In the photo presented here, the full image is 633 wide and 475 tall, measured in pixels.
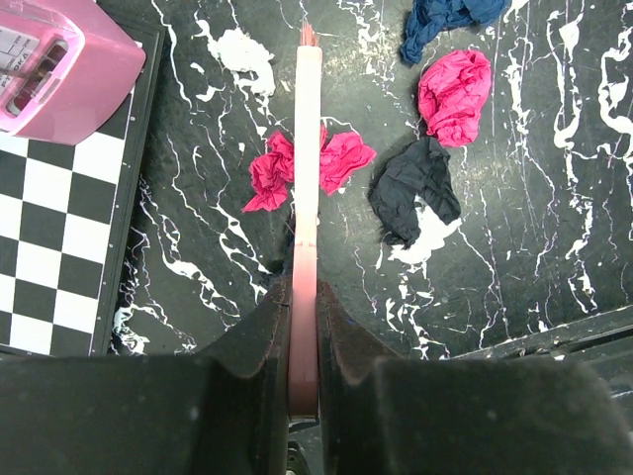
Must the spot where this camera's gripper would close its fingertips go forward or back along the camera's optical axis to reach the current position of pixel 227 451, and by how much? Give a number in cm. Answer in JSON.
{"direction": "back", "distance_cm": 9.9}

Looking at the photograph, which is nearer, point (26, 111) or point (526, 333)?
point (26, 111)

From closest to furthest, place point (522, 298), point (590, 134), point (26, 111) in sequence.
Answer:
1. point (26, 111)
2. point (590, 134)
3. point (522, 298)

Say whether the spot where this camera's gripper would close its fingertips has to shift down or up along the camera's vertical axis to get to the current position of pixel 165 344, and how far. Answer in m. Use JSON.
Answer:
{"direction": "down", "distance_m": 0.083}

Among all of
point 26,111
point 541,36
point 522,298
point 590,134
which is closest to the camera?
point 26,111

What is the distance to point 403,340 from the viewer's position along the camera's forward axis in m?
0.376

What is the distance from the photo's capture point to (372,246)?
0.346 metres

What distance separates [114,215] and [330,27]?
0.742 ft

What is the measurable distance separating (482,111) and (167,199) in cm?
27.1

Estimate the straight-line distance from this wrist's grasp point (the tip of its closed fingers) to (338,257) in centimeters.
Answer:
20.2

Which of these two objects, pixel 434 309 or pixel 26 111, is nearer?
pixel 26 111

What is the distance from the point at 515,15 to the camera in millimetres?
290

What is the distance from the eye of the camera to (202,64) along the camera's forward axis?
29.9 centimetres

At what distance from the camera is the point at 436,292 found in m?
0.360

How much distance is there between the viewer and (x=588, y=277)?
1.169ft

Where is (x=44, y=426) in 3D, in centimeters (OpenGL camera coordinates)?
(-2.1, -1.4, -3.0)

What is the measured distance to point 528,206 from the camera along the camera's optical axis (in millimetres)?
335

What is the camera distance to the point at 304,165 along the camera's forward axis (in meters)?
0.149

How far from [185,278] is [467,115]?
0.272m

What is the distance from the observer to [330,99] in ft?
1.011

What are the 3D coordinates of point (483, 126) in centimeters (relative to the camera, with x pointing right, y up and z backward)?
(14.2, 9.4, -31.5)

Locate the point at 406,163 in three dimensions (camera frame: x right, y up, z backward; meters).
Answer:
(0.076, 0.060, -0.304)

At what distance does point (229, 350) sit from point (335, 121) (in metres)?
0.265

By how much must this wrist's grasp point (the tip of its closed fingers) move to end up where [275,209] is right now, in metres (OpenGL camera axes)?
(-0.027, 0.045, -0.186)

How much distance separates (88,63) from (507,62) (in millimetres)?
299

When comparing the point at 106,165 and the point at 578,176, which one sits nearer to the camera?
the point at 106,165

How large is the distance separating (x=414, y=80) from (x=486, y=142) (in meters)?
0.079
